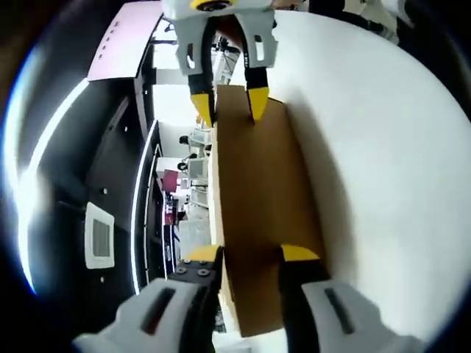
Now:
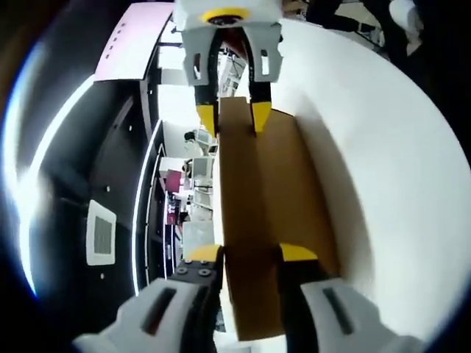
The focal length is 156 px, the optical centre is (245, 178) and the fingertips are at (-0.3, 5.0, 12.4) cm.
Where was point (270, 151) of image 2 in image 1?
[265, 141]
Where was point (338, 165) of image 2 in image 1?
[326, 156]
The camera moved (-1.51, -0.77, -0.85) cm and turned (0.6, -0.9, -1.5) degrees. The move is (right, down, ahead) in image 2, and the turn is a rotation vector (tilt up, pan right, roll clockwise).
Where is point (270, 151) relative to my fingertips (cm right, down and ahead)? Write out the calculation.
Match in image 1: (265, 141)
Lens distortion: small
Without the rotation = (265, 141) rotated by (-0.6, 0.9, 1.5) degrees = (268, 143)
Shift in y = 143 - 151 = -8 px, too small to triangulate
Depth by eye ~ 18.5 cm
Right of the camera = (x - centre x) * depth / focal length = (270 - 245) * 18.5 / 156 = 3.0 cm
Down from the camera = (y - centre y) * depth / focal length = (151 - 178) * 18.5 / 156 = -3.2 cm
From the fingertips = (right, down, depth) - fingertips = (3.0, -3.2, 18.5) - (-0.3, 5.0, 12.4) = (3.3, -8.2, 6.1) cm
Between the fingers? no
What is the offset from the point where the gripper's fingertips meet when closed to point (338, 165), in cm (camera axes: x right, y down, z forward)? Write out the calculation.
Match in image 1: (326, 156)
Lens distortion: too large to triangulate
Depth by eye ~ 16.5 cm
Right of the camera ~ 11.3 cm
Down from the camera ~ -1.5 cm
From the fingertips = (right, down, depth) - fingertips = (11.3, -1.5, 16.5) - (-0.3, 5.0, 12.4) = (11.6, -6.5, 4.1) cm
Between the fingers? no
